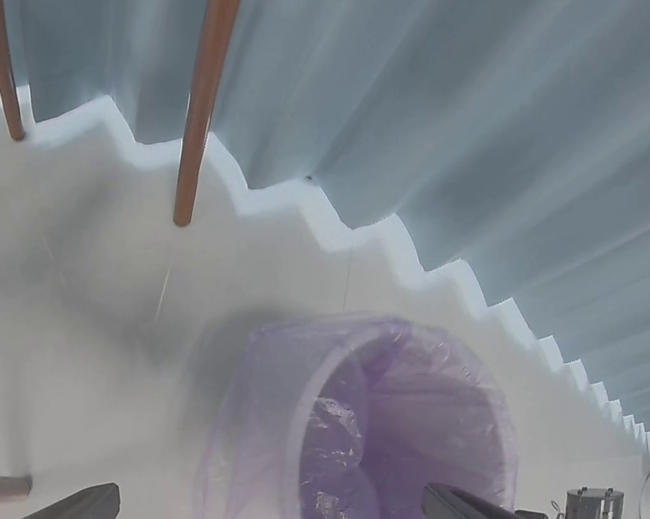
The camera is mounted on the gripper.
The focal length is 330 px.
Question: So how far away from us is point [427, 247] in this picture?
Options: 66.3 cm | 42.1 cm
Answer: 66.3 cm

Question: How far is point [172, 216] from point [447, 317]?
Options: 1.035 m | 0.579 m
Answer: 0.579 m

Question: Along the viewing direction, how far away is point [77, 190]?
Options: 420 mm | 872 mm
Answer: 420 mm

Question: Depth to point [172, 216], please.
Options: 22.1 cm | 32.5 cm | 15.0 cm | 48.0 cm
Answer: 48.0 cm

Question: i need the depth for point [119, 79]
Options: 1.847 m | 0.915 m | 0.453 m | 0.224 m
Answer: 0.453 m

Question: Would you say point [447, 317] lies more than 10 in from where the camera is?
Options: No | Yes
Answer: Yes

